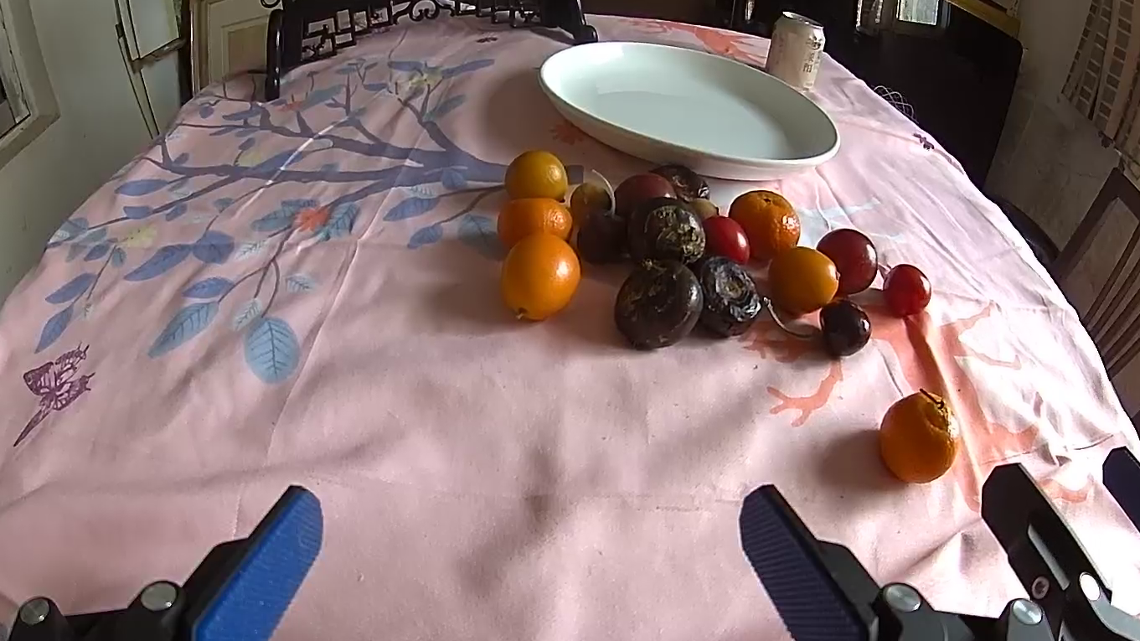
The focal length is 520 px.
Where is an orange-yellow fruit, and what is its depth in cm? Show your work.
Position in the image: (540, 272)
Edge pixels: (540, 233), (540, 319)
Span in pixels = 319 - 233 = 86 px
Actual span ≈ 4.0 cm
Depth = focal length × actual span / span in pixels = 520 × 4.0 / 86 = 24.2 cm
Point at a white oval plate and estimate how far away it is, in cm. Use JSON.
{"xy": [713, 114], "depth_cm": 41.1}
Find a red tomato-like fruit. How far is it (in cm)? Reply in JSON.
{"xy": [908, 292], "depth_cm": 24.2}
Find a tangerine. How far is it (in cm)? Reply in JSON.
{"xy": [769, 219], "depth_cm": 26.1}
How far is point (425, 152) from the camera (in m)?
0.35
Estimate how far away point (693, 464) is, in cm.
19.1
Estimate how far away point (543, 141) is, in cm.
36.2
